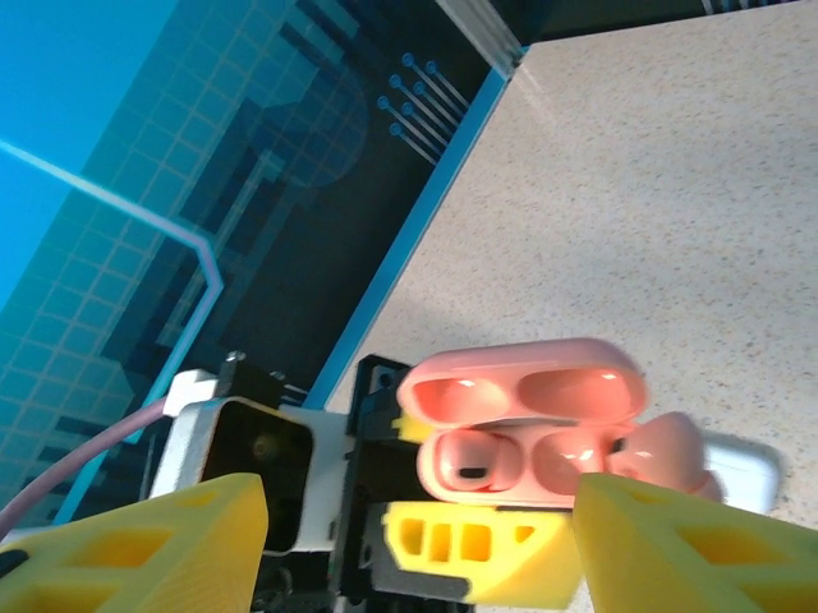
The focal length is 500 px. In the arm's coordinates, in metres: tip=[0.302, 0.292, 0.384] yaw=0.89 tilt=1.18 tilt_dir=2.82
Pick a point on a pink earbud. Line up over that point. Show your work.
Pink earbud: at (476, 460)
Going straight down, the gripper lands at: (547, 532)
Offset right in the image ≈ -0.007 m
Offset up in the image ≈ 0.015 m
Image right, in the arm's axes = (cos(yaw), sin(yaw)) = (cos(0.89), sin(0.89)) = (0.629, 0.777)
Image up, in the arm's axes = (-sin(yaw), cos(yaw)) = (-0.777, 0.629)
Move = offset right · image right + offset up · image up = -0.007 · (0.629, 0.777) + 0.015 · (-0.777, 0.629) = (-0.016, 0.004) m
Goal = tip + move = (0.302, 0.292) + (-0.016, 0.004) = (0.286, 0.296) m
Length of the move = √((-0.016)² + 0.004²) = 0.016 m
Already lined up (within 0.02 m)? 0.016 < 0.02, so yes
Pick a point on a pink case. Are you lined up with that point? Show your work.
Pink case: at (529, 415)
Going straight down, the gripper lands at: (547, 532)
Offset right in the image ≈ 0.008 m, after correcting for the viewing angle (in raw pixels, the point is left of the landing spot)
Offset up in the image ≈ 0.024 m
Image right, in the arm's axes = (cos(yaw), sin(yaw)) = (cos(0.89), sin(0.89)) = (0.629, 0.777)
Image up, in the arm's axes = (-sin(yaw), cos(yaw)) = (-0.777, 0.629)
Move = offset right · image right + offset up · image up = 0.008 · (0.629, 0.777) + 0.024 · (-0.777, 0.629) = (-0.014, 0.021) m
Goal = tip + move = (0.302, 0.292) + (-0.014, 0.021) = (0.288, 0.313) m
Length of the move = √((-0.014)² + 0.021²) = 0.025 m
Lined up (within 0.02 m)? 0.025 ≥ 0.02, so no
